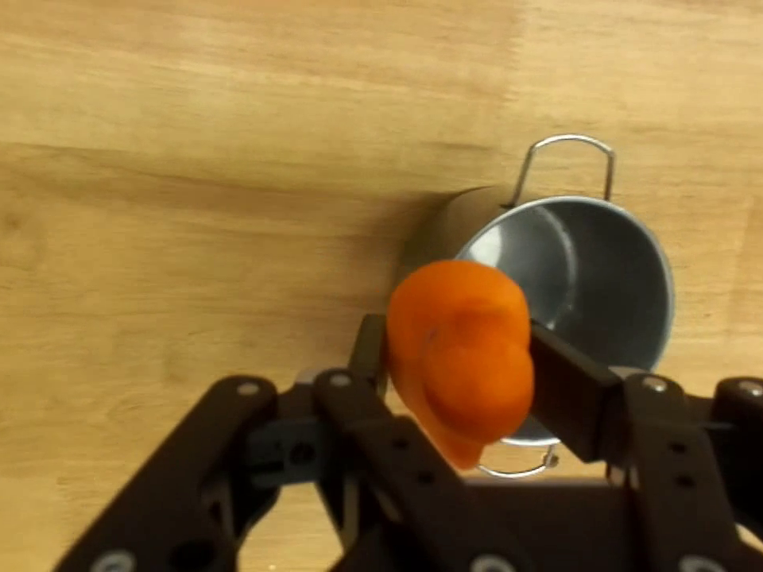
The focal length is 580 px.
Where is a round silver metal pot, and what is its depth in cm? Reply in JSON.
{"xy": [579, 253], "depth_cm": 26.5}
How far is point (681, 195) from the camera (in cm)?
27.8
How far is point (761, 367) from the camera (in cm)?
31.1
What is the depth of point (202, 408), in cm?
11.3
